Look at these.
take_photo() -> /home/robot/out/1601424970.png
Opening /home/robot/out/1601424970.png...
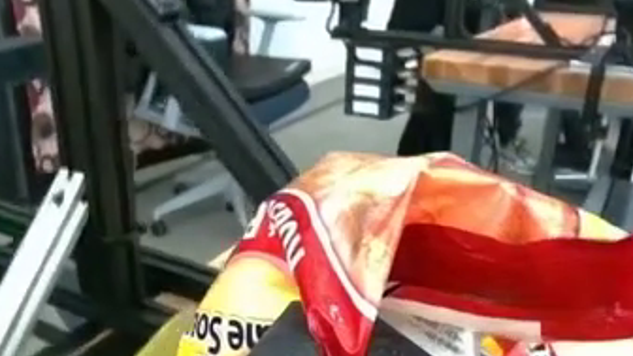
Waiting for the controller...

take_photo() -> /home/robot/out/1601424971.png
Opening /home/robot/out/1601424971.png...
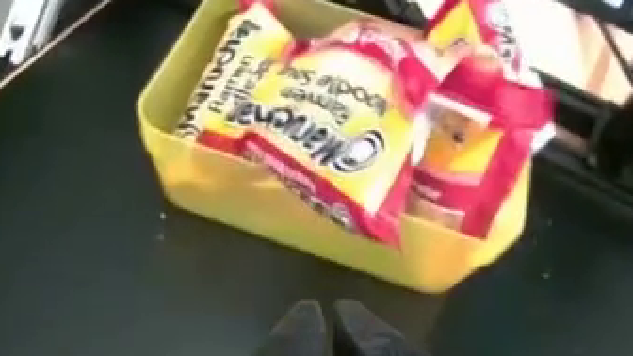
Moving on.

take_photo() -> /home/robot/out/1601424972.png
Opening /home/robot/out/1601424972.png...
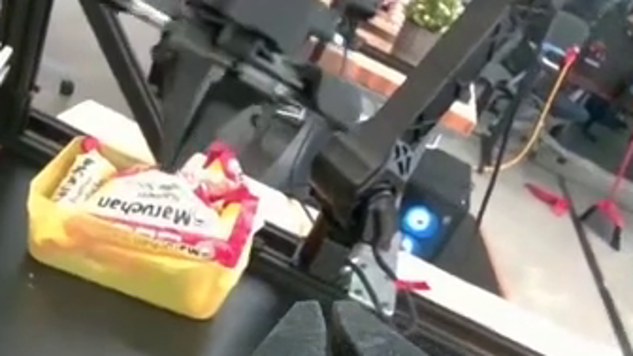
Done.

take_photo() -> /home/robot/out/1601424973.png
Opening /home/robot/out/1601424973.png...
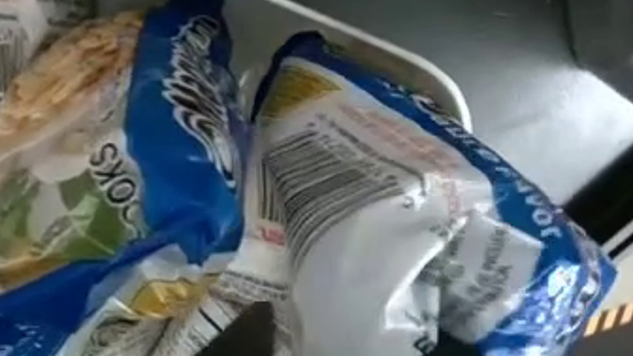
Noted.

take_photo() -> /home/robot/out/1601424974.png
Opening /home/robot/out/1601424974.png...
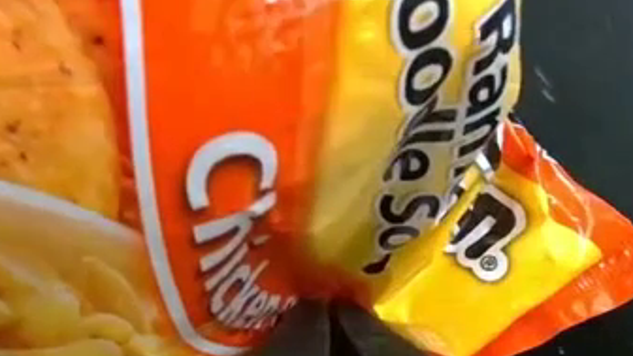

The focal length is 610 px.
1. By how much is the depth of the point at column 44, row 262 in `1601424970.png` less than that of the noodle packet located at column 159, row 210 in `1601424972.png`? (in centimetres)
14 cm
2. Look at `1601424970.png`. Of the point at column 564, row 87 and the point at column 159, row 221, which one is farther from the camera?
The point at column 159, row 221
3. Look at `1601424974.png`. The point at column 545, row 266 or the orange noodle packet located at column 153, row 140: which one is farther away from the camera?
The point at column 545, row 266
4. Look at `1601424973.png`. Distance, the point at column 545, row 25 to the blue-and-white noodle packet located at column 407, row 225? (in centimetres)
17 cm
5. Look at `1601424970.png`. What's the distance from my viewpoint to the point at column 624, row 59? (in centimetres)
118 cm
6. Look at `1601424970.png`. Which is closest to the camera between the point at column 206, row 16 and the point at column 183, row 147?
The point at column 206, row 16
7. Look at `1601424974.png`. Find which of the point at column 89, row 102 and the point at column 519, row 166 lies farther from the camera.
The point at column 519, row 166
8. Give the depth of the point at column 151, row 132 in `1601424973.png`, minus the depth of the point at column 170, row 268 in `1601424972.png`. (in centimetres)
-39 cm
